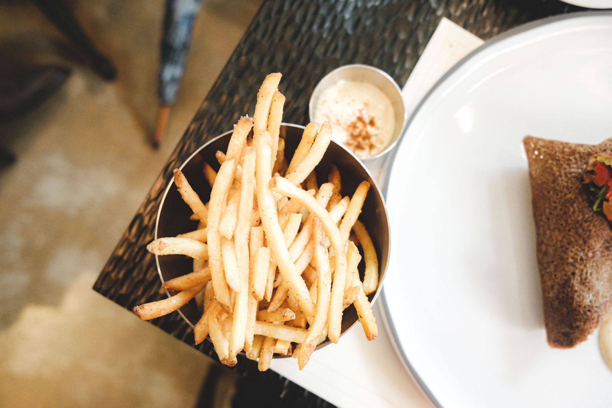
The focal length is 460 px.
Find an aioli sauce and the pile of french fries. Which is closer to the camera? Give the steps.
Aioli sauce: pixel (357, 116), depth ≈ 29.4 cm
Pile of french fries: pixel (271, 245), depth ≈ 20.0 cm
Comparison: 20.0 < 29.4
Closer to the camera: pile of french fries
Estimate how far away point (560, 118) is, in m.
0.315
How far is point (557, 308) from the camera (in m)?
0.287
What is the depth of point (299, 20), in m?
0.314
